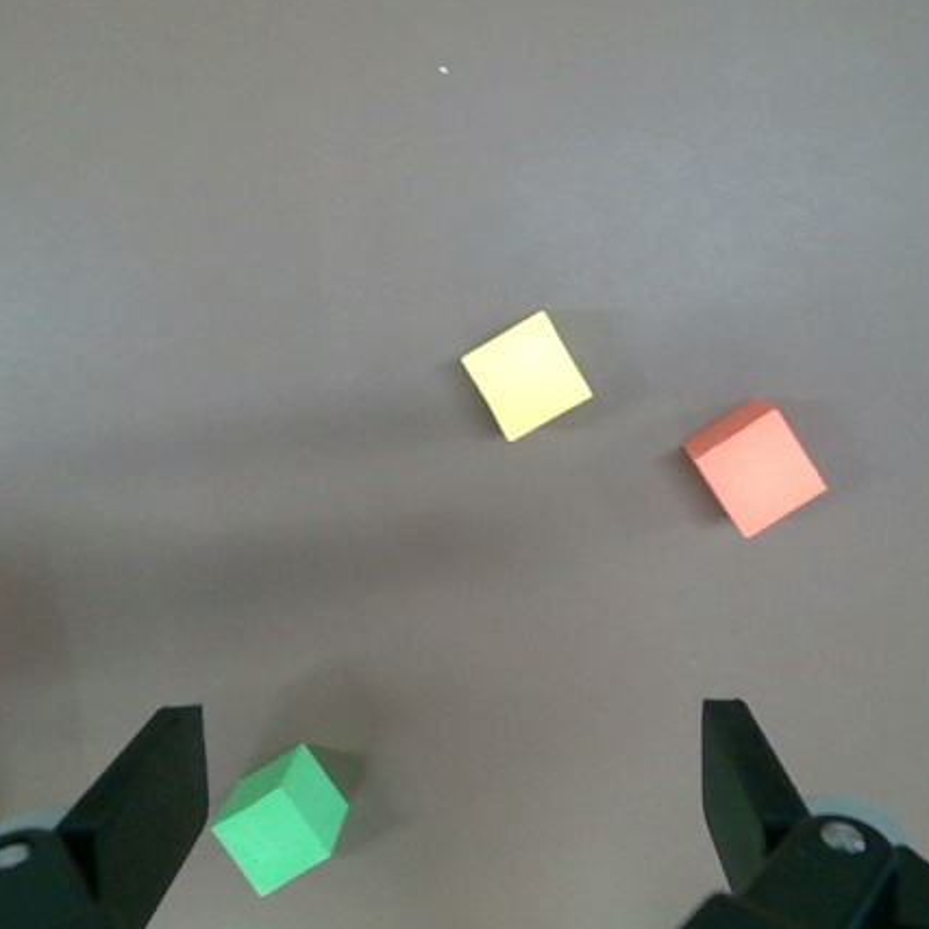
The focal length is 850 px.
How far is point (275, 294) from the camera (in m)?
0.591
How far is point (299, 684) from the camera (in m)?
0.626
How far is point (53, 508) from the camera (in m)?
0.617
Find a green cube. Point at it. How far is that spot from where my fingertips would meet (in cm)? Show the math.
Where the fingertips would meet: at (454, 716), depth ≈ 16.4 cm
Green cube: at (281, 821), depth ≈ 57.5 cm
Forward = object depth - fingertip depth = 57.5 - 16.4 = 41.1 cm
Right of the fingertips ≈ -14.6 cm
Down from the fingertips ≈ 22.3 cm
Straight-line distance = √(forward² + right² + down²) = √(41.1² + (-14.6)² + 22.3²) = 49.0 cm
